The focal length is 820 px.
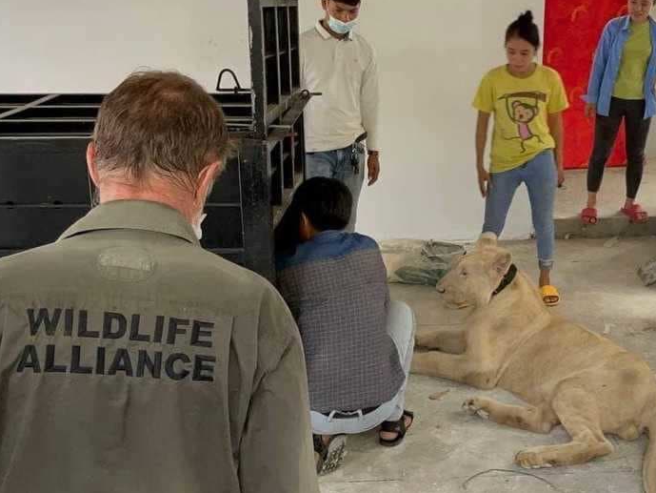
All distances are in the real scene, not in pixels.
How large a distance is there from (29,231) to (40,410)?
133cm

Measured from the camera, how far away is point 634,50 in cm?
525

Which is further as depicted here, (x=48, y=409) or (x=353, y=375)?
(x=353, y=375)

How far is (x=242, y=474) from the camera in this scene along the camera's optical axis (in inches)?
52.2

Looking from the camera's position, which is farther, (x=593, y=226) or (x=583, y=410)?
(x=593, y=226)

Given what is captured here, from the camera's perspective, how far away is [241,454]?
1.32 meters

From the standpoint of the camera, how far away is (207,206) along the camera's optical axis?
240 centimetres

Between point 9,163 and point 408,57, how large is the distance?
11.4ft

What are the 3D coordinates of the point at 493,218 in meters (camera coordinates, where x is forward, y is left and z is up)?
(4.50, -0.91, 0.15)

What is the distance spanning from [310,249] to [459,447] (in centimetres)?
105

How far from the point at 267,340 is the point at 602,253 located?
4.66 meters

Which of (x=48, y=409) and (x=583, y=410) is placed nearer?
(x=48, y=409)

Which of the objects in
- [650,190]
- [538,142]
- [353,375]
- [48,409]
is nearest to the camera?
[48,409]

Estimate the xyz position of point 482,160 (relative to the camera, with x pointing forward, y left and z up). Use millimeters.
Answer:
(4570, -859, 477)

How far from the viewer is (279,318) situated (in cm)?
129

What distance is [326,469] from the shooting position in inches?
120

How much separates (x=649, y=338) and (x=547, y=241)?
0.74 metres

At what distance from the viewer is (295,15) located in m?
3.39

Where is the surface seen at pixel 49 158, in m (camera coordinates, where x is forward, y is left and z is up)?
(2.31, 0.78, 0.25)

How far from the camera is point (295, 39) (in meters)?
3.38

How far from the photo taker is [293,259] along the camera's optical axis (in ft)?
9.18

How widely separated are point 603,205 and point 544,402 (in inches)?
119

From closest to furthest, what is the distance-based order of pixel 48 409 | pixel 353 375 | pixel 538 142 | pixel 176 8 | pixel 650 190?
pixel 48 409, pixel 353 375, pixel 538 142, pixel 176 8, pixel 650 190
